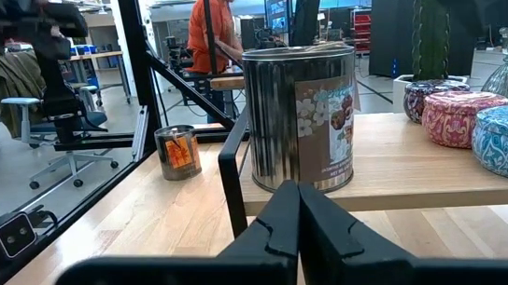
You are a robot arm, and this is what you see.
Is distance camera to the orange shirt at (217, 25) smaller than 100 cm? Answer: No
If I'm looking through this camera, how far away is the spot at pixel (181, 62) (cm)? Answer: The camera is 217.6 cm from the spot at pixel (181, 62).
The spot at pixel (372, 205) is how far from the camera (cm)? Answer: It's 18.7 cm away.
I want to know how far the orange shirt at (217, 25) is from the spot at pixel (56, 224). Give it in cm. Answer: They're about 190.2 cm apart.
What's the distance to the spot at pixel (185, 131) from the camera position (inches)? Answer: Roughly 22.2 in from the viewpoint.
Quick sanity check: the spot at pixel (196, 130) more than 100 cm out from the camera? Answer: No
